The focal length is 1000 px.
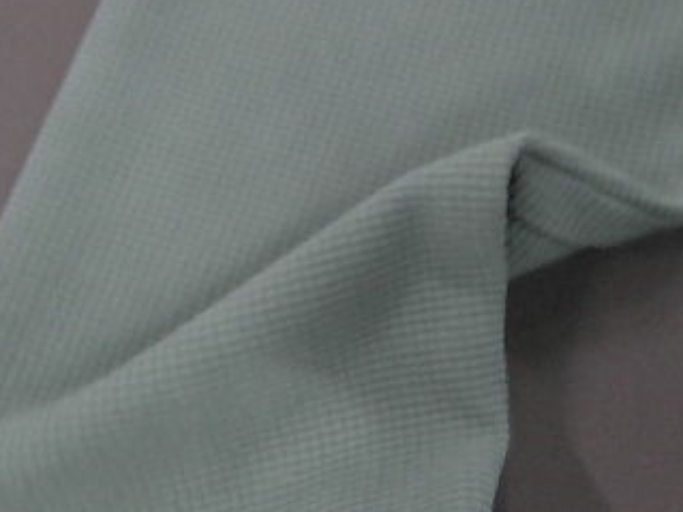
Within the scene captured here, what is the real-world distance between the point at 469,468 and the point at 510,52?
0.097 meters

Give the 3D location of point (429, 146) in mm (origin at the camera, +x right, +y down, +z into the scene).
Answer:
(21, -26, 232)

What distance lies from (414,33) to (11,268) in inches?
4.36

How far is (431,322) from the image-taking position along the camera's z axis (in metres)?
0.212

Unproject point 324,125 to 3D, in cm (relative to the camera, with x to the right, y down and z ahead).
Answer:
(-0.4, -3.1, 23.7)

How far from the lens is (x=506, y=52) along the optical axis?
0.237 m

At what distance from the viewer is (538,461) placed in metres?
0.220

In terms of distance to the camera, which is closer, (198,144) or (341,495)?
(341,495)

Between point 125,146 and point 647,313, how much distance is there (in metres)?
0.129

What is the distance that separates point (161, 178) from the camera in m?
0.237

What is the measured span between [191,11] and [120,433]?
10.5cm

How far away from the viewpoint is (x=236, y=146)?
238 mm

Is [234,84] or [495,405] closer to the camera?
[495,405]

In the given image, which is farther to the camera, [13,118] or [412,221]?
[13,118]

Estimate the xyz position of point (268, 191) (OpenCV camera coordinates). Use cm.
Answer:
(-1.7, -1.5, 23.4)

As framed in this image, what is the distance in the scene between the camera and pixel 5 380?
0.225 meters

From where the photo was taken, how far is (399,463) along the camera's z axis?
210 mm

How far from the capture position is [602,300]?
0.744 ft

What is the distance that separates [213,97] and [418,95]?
50 millimetres

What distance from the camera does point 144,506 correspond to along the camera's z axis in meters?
0.214

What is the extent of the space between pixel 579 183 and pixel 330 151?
0.058 meters
